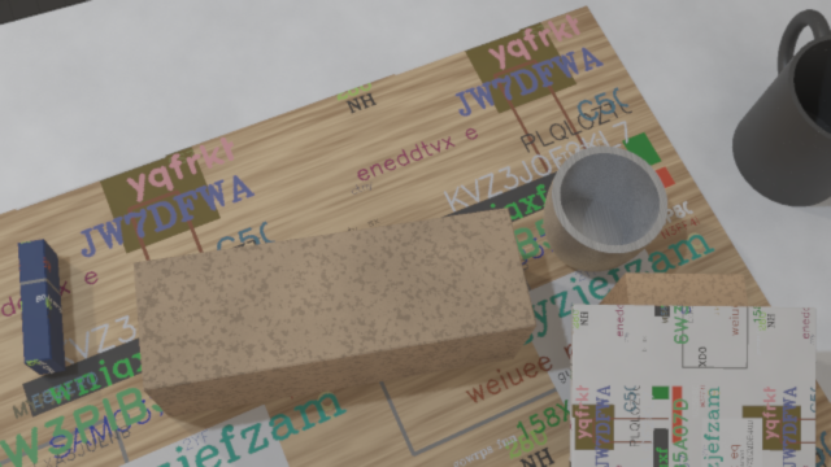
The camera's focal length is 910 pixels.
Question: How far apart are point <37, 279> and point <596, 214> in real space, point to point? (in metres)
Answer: 0.328 meters.

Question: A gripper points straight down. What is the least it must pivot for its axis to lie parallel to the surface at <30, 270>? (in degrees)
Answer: 90°.

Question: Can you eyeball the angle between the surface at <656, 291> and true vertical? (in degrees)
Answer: 90°.

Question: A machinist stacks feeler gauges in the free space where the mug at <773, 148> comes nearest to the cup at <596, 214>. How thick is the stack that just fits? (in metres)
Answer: 0.081 meters.

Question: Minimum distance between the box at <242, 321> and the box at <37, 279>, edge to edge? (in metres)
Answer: 0.054 meters.

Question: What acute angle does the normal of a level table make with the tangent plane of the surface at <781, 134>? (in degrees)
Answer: 0°.

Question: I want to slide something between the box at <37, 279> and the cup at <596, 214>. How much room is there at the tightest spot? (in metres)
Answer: 0.281 meters.

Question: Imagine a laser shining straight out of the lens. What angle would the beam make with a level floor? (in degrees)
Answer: 68°.

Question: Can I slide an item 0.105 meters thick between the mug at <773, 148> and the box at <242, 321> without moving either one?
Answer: Yes.

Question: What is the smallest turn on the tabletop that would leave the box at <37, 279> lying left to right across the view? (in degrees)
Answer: 78°.

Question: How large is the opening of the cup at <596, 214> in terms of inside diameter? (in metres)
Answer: 0.057 meters.

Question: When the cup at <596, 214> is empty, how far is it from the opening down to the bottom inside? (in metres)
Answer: 0.050 meters.

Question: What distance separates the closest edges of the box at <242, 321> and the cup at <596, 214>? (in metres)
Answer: 0.030 meters.

